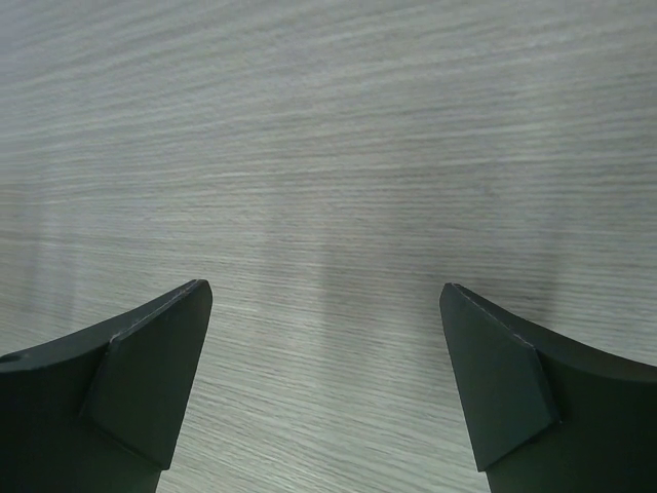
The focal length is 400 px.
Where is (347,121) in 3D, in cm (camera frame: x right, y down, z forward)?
(1.0, -6.8, 22.0)

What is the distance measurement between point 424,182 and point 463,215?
2.5cm

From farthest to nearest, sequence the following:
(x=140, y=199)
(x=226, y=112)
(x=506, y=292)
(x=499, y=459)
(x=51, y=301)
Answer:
(x=51, y=301), (x=140, y=199), (x=226, y=112), (x=506, y=292), (x=499, y=459)

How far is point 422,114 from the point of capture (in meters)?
0.20

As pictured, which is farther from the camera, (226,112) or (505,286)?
(226,112)

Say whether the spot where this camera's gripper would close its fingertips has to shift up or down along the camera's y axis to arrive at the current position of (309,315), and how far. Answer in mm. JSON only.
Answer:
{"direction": "down", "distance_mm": 21}

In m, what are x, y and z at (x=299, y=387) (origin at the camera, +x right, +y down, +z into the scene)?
(-0.017, 0.079, 0.223)

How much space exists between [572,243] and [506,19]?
0.11 metres

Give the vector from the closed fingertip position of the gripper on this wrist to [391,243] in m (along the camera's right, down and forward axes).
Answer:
(0.034, -0.019, 0.054)

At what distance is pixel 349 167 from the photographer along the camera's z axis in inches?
8.56

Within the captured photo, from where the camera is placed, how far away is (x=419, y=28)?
0.20 m

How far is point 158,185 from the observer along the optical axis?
0.29 metres

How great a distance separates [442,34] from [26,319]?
15.95 inches

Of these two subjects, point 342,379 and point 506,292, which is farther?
point 342,379

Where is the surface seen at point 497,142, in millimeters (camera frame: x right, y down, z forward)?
(76, -47, 183)

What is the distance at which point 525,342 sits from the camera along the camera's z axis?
0.293 feet

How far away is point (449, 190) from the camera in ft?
0.63

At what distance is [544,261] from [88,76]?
1.220 ft

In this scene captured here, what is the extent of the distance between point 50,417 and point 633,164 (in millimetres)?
201

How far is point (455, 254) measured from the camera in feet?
0.62

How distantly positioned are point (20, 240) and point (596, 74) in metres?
0.46

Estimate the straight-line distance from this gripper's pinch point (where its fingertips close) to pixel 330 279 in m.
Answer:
0.07

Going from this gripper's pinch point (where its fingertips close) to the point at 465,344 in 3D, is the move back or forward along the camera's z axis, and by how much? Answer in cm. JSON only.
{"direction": "back", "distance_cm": 2.6}

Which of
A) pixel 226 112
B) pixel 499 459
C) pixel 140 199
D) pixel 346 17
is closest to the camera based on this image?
pixel 499 459

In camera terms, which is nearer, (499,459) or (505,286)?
(499,459)

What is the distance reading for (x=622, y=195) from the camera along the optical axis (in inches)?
6.28

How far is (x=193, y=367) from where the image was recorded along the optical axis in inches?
5.27
